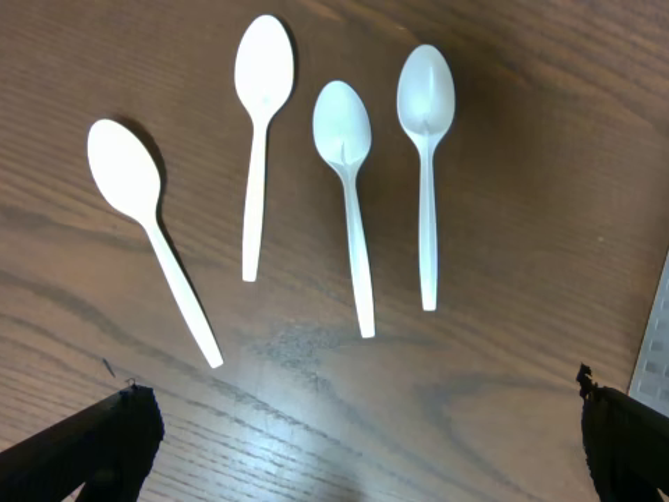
camera depth of pixel (32, 360): 29.6 centimetres
pixel (198, 349) depth (from camera): 29.2 centimetres
pixel (662, 311) camera range: 26.9 centimetres
depth reading for pixel (126, 219): 29.9 centimetres
straight-line distance pixel (198, 349) to pixel (434, 382): 15.0 centimetres
pixel (188, 94) camera distance: 30.3 centimetres
point-to-point distance pixel (105, 120)–pixel (126, 219): 6.3 centimetres
pixel (434, 382) depth from viewpoint: 28.4 centimetres
